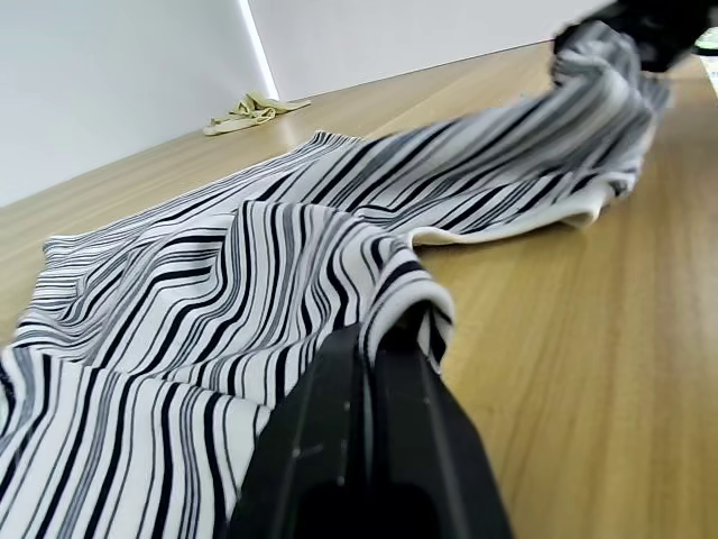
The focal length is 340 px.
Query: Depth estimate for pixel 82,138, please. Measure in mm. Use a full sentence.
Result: Pixel 82,138 has a depth from the camera of 667 mm.
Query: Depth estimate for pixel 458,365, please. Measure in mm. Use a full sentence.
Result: Pixel 458,365 has a depth from the camera of 122 mm.
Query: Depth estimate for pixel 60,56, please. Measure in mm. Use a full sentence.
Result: Pixel 60,56 has a depth from the camera of 619 mm.
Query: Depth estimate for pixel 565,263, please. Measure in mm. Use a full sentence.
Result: Pixel 565,263 has a depth from the camera of 154 mm.
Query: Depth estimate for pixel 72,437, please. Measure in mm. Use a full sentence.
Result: Pixel 72,437 has a depth from the camera of 116 mm.
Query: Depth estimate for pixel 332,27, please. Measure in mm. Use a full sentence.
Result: Pixel 332,27 has a depth from the camera of 864 mm.
